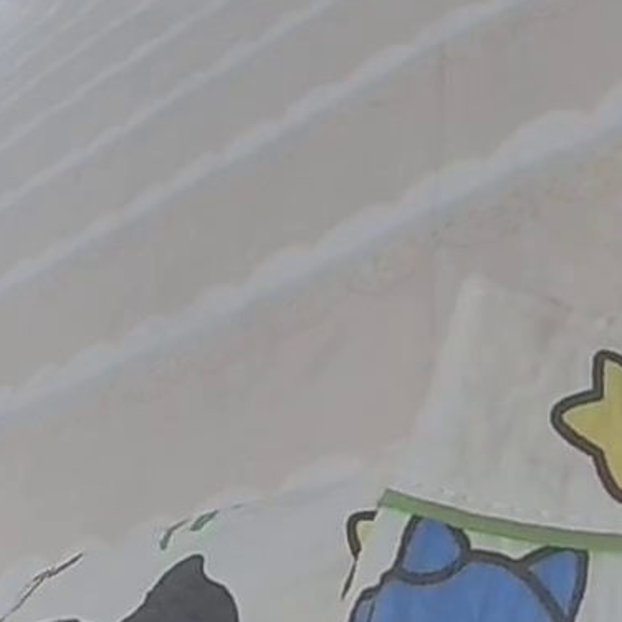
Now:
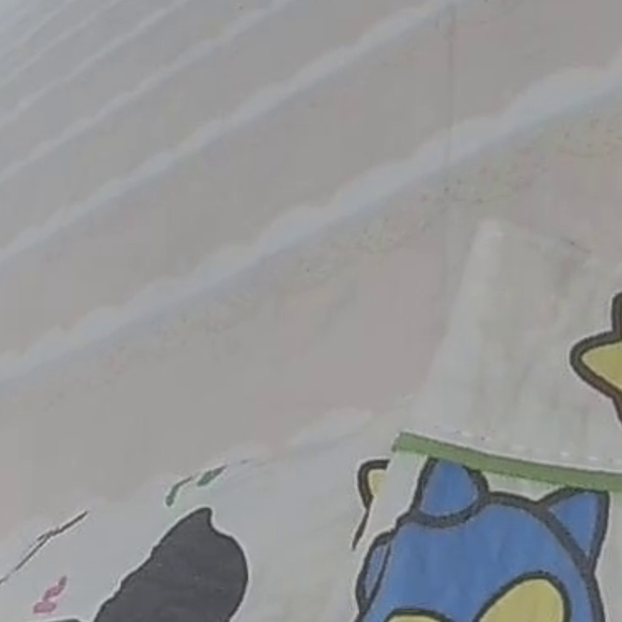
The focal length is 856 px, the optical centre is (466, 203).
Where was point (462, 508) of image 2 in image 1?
[443, 566]
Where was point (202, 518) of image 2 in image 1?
[195, 565]
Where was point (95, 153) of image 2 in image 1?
[89, 184]
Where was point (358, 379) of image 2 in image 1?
[347, 424]
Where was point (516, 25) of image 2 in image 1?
[505, 64]
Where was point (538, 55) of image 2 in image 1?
[526, 95]
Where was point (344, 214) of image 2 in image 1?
[335, 255]
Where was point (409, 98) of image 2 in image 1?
[399, 137]
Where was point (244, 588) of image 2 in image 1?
out of view
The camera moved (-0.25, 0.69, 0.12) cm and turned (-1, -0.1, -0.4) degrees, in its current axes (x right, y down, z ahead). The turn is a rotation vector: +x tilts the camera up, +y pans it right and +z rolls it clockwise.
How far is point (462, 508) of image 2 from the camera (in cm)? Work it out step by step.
Match in image 1: (443, 566)
Lens distortion: too large to triangulate
Depth ≈ 11.5 cm
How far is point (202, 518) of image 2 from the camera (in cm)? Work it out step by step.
Match in image 1: (195, 565)
Lens distortion: too large to triangulate
Depth ≈ 16.1 cm
